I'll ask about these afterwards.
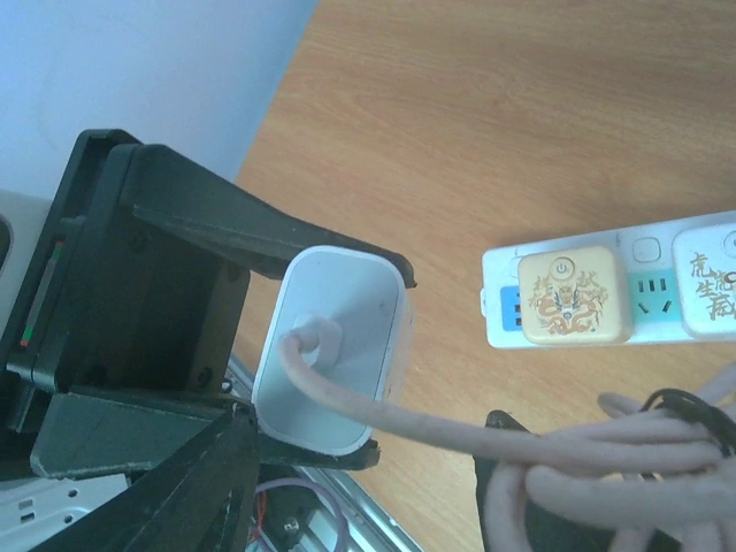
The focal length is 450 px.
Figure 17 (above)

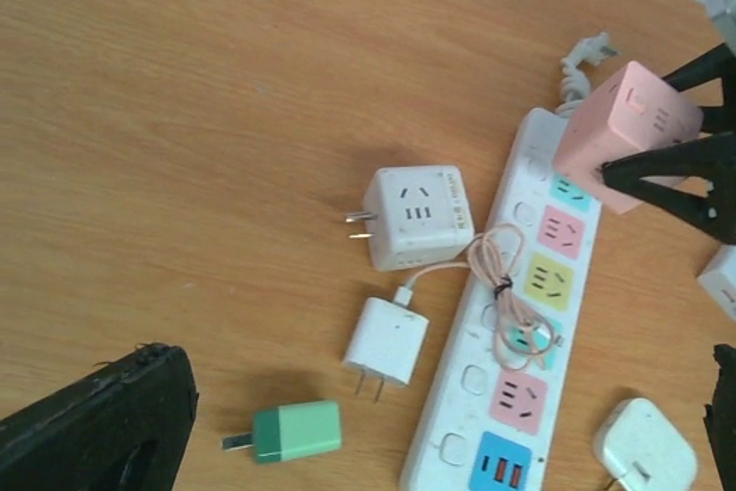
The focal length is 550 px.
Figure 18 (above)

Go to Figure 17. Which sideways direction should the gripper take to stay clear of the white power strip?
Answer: left
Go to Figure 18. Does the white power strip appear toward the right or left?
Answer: right
